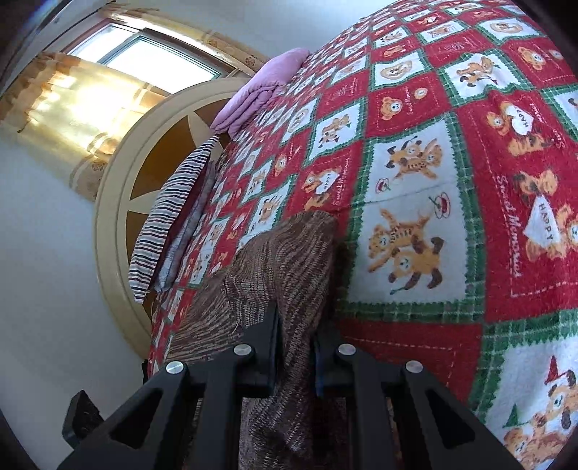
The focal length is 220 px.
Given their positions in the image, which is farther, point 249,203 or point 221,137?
point 221,137

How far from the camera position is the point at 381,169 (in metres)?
0.156

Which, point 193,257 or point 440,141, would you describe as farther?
point 193,257

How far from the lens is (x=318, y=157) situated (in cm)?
23.7

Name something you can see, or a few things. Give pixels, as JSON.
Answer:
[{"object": "garment", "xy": [289, 260]}]

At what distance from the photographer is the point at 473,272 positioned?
0.256 feet

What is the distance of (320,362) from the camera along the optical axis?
0.239 ft

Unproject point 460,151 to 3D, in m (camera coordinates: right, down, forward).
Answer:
(0.110, -0.063, 0.102)

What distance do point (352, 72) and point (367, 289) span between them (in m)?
0.357

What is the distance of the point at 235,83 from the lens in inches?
46.25

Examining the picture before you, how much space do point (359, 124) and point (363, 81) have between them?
0.109 m

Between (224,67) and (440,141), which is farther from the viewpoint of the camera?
(224,67)

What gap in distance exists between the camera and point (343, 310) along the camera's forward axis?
0.132 metres

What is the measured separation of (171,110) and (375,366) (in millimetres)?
1398

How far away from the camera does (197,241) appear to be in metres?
0.573

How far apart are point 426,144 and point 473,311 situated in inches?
4.74

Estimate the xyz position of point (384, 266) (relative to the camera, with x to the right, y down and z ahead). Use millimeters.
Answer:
(55, 10, 123)

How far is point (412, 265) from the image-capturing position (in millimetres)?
108
